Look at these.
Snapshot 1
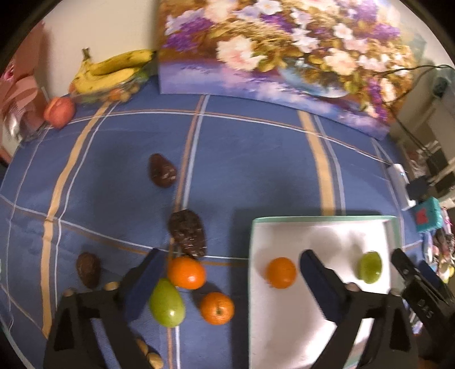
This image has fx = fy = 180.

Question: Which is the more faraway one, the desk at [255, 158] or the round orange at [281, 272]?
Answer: The desk.

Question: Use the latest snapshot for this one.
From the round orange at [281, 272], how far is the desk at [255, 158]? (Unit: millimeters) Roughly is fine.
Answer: 155 mm.

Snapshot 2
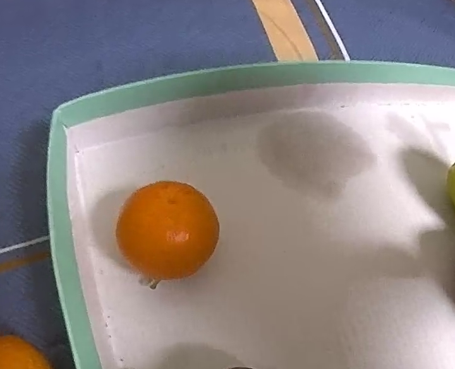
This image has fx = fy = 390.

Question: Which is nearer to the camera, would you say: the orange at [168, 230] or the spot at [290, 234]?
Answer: The orange at [168, 230].

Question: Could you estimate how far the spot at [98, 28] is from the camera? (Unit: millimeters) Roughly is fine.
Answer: 206 mm.

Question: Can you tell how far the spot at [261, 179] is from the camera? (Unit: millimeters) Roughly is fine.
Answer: 166 mm.

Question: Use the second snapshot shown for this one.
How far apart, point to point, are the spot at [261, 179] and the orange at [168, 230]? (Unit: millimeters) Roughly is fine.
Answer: 59 mm.

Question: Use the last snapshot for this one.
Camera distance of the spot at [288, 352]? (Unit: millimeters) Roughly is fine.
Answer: 130 mm.

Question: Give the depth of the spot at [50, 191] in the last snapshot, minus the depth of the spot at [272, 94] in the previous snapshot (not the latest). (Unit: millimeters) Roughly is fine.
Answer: -165 mm.

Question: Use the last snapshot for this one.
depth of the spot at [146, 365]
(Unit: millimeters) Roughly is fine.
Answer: 122 mm.

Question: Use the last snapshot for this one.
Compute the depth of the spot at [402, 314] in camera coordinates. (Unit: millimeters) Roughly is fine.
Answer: 143 mm.

